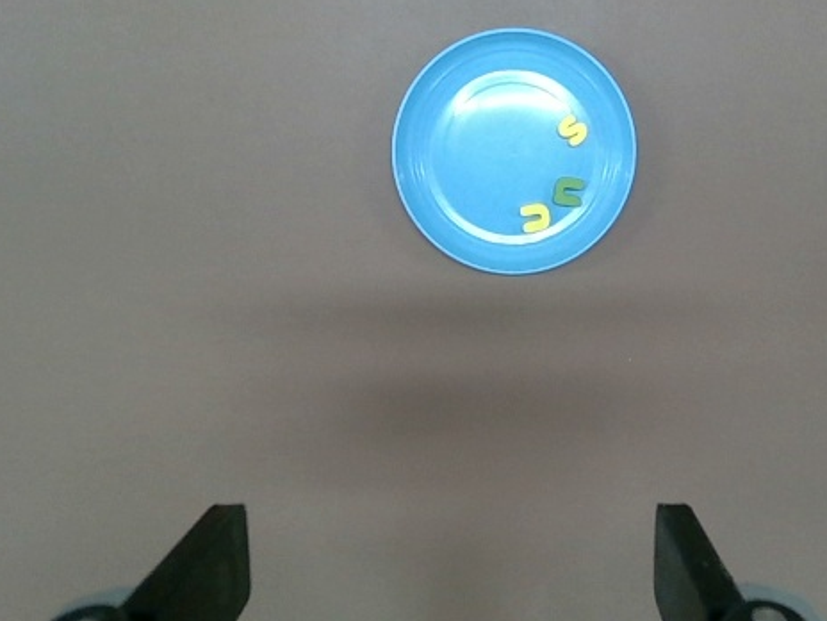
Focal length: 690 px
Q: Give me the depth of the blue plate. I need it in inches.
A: I'd say 23in.
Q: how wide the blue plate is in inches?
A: Looks like 8in.
